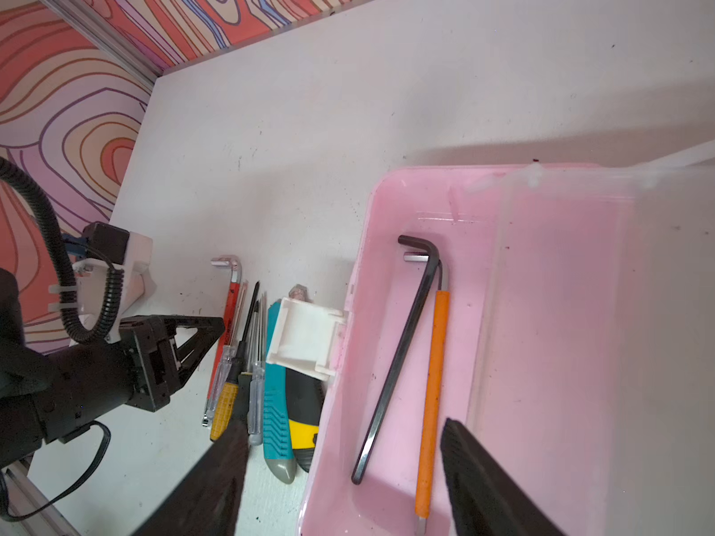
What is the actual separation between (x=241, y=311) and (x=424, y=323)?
0.709 ft

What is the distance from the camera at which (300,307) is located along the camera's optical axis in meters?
0.233

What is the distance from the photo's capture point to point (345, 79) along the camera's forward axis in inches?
15.01

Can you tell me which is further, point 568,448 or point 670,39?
point 670,39

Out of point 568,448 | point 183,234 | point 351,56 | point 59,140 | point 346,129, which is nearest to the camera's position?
point 568,448

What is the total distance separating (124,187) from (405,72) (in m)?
0.539

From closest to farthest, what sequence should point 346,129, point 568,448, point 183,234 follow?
point 568,448, point 346,129, point 183,234

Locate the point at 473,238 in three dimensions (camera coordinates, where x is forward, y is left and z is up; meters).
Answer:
(0.268, -0.099, 0.024)

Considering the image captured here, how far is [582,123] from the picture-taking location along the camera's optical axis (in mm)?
260

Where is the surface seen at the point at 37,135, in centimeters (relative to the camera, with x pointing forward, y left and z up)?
(48.1, 55.2, 21.6)

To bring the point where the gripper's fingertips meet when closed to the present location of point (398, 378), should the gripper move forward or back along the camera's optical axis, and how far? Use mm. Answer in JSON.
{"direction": "forward", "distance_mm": 169}

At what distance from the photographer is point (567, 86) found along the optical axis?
0.891 feet

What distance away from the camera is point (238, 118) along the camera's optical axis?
451 mm

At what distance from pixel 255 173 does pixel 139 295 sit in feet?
0.813

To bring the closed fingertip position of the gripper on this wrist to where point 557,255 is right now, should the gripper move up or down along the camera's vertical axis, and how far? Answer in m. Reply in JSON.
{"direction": "up", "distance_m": 0.059}

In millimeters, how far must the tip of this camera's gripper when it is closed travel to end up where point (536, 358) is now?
193

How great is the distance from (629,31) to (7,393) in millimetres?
513

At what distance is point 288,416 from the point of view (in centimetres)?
28.2

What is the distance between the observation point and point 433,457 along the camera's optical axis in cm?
23.6

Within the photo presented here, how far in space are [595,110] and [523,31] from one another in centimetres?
10.9

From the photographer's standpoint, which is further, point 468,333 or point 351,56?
point 351,56

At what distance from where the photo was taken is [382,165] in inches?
12.86

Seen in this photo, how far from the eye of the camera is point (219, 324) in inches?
12.62

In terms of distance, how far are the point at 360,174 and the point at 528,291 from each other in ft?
0.646

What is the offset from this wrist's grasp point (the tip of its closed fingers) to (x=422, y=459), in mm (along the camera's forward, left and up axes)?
(142, -56, -89)

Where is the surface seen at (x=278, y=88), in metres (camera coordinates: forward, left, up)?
(0.430, 0.117, 0.245)

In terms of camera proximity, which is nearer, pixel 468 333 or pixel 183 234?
pixel 468 333
